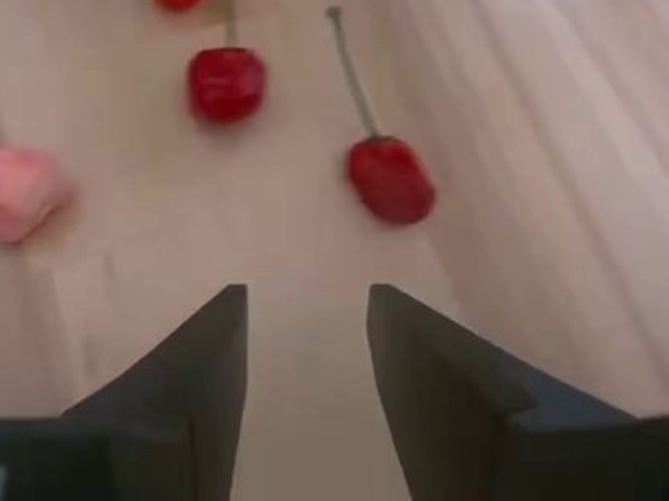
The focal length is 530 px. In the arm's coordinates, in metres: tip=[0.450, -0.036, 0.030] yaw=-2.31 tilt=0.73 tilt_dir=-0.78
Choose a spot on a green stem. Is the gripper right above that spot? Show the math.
Green stem: pixel (332, 10)
Spot straight below the gripper: (299, 329)
Gap right in the image ≈ 0.012 m
Gap up in the image ≈ 0.107 m
Image right, in the arm's axes = (cos(yaw), sin(yaw)) = (cos(-2.31), sin(-2.31)) = (-0.674, -0.739)
Image up, in the arm's axes = (-sin(yaw), cos(yaw)) = (0.739, -0.674)
Move = gap right × image right + gap up × image up = 0.012 × (-0.674, -0.739) + 0.107 × (0.739, -0.674) = (0.071, -0.081) m
Target = tip + move = (0.450, -0.036) + (0.071, -0.081) = (0.521, -0.117) m
Distance to move = √(0.071² + (-0.081)²) = 0.108 m
Lined up (within 0.02 m)? 0.108 ≥ 0.02, so no
